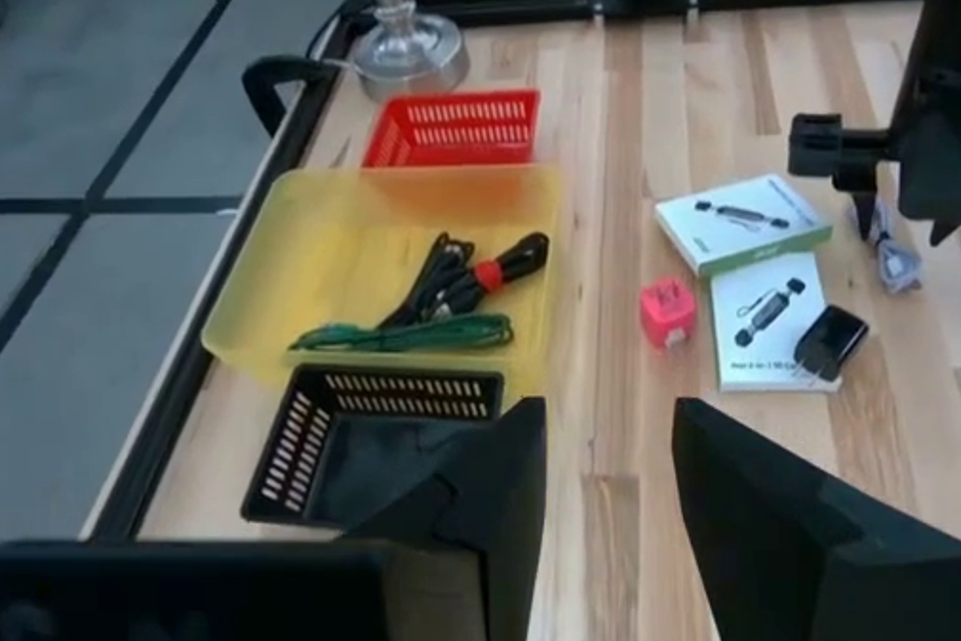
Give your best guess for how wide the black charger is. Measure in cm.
about 3.1 centimeters
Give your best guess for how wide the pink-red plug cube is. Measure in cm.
about 3.8 centimeters
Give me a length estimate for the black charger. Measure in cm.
about 4.7 centimeters
